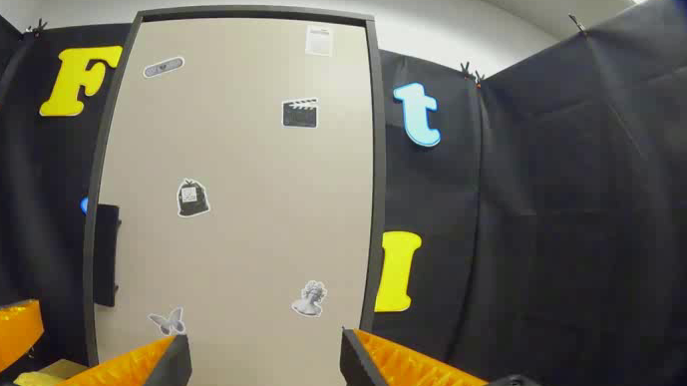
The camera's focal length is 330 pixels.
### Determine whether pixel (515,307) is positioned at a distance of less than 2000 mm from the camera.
yes

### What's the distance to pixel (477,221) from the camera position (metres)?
1.124

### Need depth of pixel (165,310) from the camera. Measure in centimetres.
29.9

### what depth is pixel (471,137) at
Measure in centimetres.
115.9

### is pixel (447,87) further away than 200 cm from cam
no

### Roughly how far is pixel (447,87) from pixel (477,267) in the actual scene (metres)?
0.781

